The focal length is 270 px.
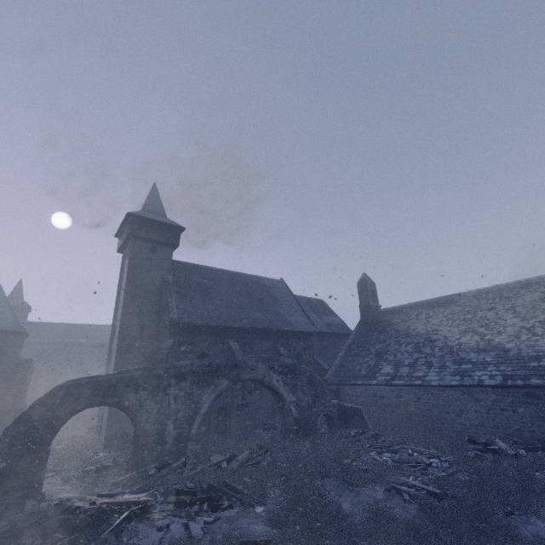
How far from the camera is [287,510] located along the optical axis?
26.3 feet

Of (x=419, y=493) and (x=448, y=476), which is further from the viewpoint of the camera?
(x=448, y=476)

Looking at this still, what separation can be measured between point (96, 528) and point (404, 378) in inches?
663

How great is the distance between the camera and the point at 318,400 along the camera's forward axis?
16969mm

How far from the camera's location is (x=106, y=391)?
11.3m

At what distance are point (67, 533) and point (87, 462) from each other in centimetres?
709

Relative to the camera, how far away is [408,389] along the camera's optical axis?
1717cm

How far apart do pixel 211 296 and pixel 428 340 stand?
53.3ft

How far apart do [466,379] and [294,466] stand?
10.7 m

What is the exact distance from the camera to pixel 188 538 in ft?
21.6

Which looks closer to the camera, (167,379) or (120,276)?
(167,379)

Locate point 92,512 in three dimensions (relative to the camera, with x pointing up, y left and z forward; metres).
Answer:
(-6.40, 4.81, 7.28)

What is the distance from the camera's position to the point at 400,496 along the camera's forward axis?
28.9 feet

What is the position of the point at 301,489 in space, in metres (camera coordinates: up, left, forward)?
(-7.30, -0.99, 9.18)

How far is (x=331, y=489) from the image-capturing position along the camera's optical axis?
9547 mm

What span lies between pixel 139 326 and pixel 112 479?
9458mm

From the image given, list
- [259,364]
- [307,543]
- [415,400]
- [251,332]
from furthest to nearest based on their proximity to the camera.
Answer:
[251,332] > [415,400] > [259,364] > [307,543]

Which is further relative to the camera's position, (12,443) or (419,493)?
(12,443)

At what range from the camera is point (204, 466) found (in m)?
10.9

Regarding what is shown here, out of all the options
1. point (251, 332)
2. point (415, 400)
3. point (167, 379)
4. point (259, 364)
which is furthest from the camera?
point (251, 332)

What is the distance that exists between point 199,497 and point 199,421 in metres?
4.64

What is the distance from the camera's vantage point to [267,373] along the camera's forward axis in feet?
51.3

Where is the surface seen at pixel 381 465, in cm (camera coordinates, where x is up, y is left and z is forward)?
(-733, -413, 1036)
